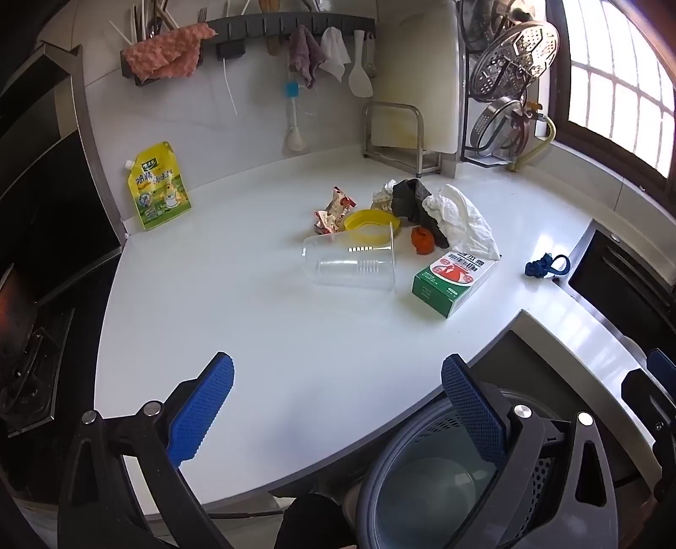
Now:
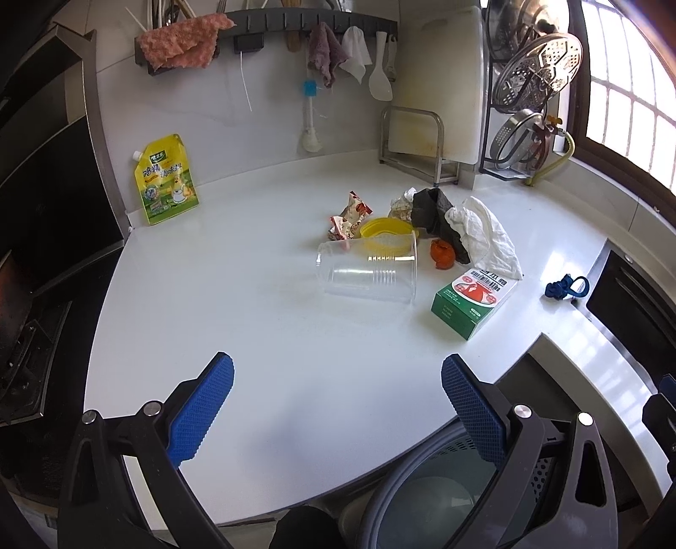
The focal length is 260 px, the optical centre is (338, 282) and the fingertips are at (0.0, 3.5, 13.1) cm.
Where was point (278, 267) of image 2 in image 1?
[267, 262]
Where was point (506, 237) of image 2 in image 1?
[482, 221]
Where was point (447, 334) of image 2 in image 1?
[428, 314]
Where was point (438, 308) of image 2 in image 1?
[417, 289]
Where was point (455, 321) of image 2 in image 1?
[434, 301]
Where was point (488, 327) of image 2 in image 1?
[468, 305]
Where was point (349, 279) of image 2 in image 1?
[335, 270]
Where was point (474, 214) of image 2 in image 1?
[450, 201]
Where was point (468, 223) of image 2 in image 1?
[444, 209]
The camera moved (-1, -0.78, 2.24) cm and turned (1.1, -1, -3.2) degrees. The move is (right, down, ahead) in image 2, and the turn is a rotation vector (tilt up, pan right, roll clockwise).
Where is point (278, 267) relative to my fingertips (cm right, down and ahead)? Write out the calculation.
In image 1: (267, 262)
Lens distortion: small
Corrected for the turn = (267, 262) rotated by (-1.1, 1, 3.2) degrees = (273, 263)
Shift in x = 273 − 278 = -5 px, too small to triangulate
Depth by eye ≈ 31.3 cm
Right of the camera ≈ -7.4 cm
Down from the camera ≈ -1.9 cm
From the fingertips = (right, down, depth) − fingertips = (-7.4, -1.9, 31.3) − (0.0, 3.5, 13.1) = (-7.4, -5.4, 18.2) cm
If I closed now, would that point be between the fingertips? no
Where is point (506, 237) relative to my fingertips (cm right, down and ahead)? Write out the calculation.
In image 1: (482, 221)
Lens distortion: too large to triangulate
Depth by eye ≈ 26.1 cm
Right of the camera ≈ 20.2 cm
Down from the camera ≈ -5.4 cm
From the fingertips = (right, down, depth) − fingertips = (20.2, -5.4, 26.1) − (0.0, 3.5, 13.1) = (20.2, -8.9, 13.0) cm
If I closed now, would that point be between the fingertips? no
